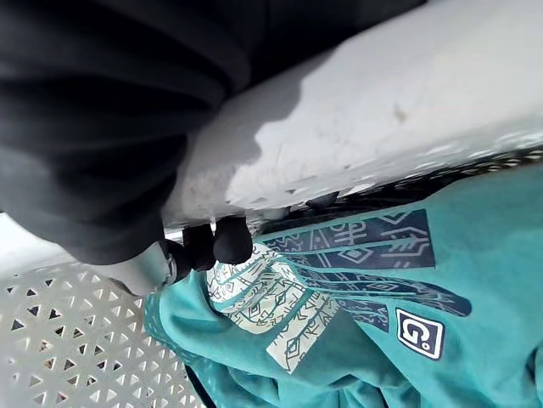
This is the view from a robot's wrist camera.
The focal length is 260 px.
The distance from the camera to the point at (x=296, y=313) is 17 cm.
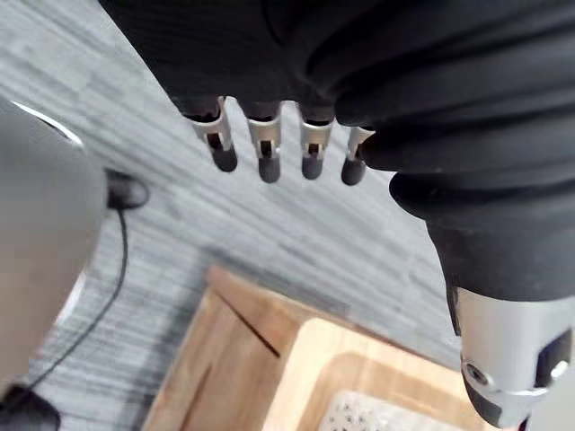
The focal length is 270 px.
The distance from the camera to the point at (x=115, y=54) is 49 cm.
